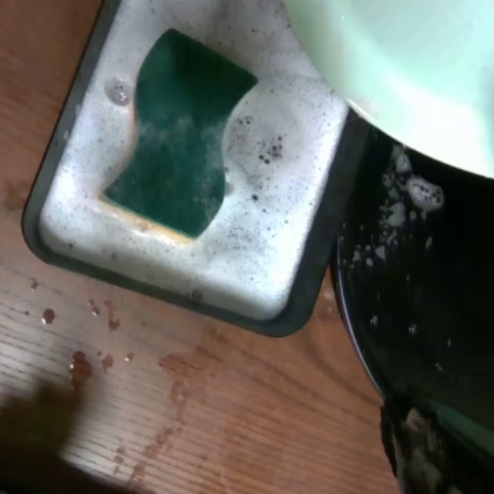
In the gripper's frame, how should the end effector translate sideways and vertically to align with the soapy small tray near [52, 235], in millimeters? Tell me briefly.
Move 83 mm to the left and 45 mm down.

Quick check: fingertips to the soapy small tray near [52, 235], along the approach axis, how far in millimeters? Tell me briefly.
About 186 mm, forward only.

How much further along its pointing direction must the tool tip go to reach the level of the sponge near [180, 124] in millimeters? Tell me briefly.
The sponge near [180, 124] is 212 mm ahead.

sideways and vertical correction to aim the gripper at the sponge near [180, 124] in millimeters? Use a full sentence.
Move 3 mm to the left and 19 mm up to align with the sponge near [180, 124].

